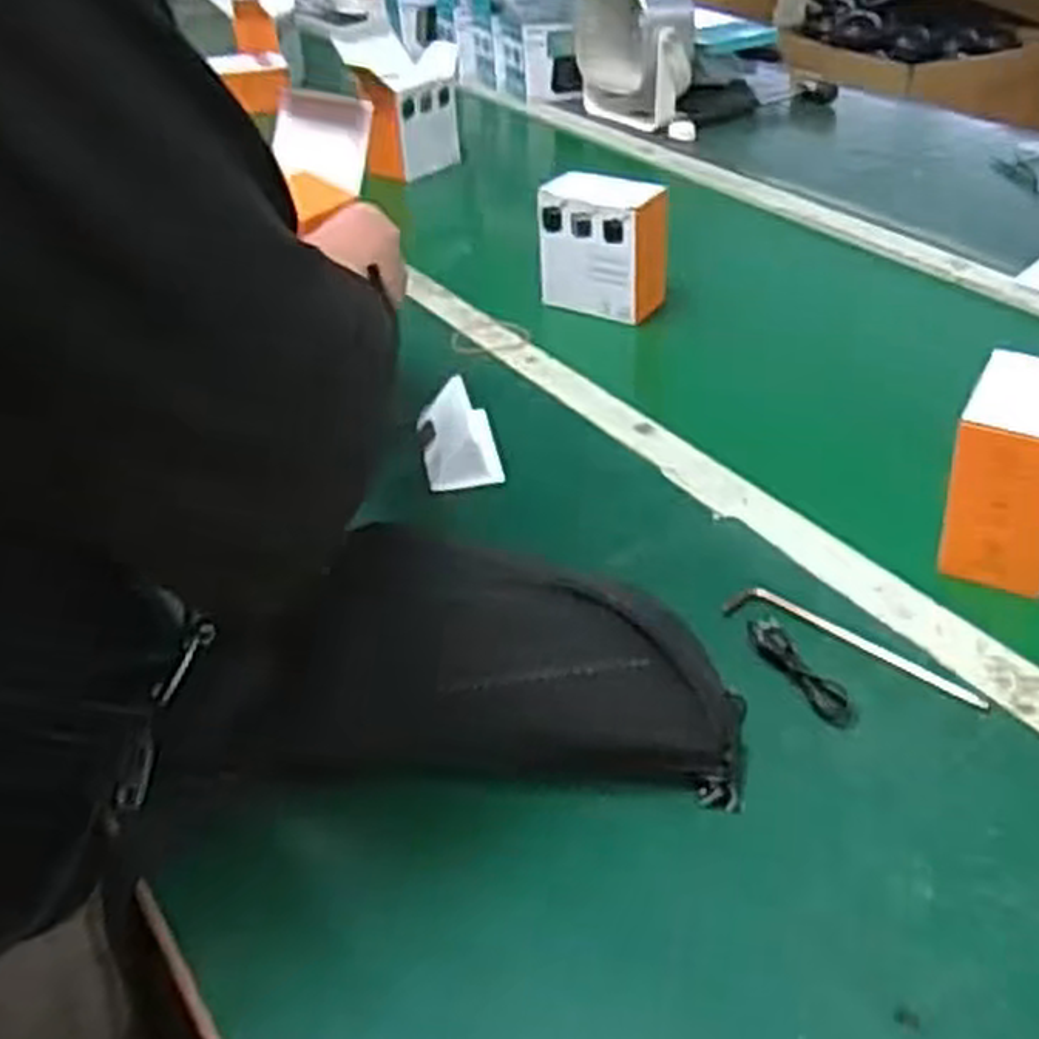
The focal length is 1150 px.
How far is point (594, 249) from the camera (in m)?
1.010
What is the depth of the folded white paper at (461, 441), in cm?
82.7
